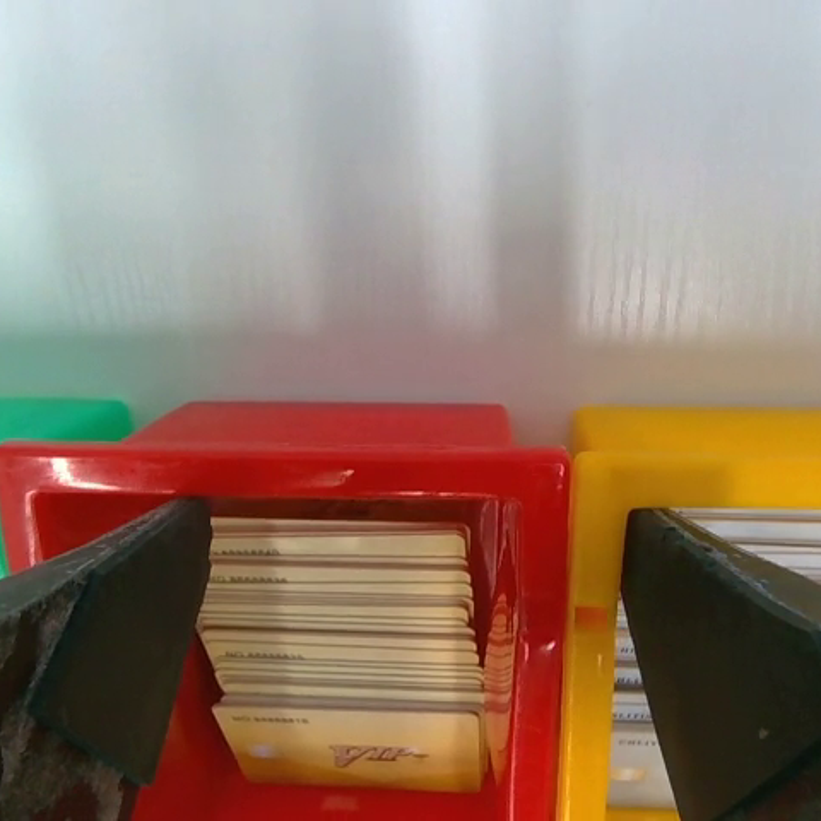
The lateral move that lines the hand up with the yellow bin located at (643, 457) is 4.4 centimeters right.
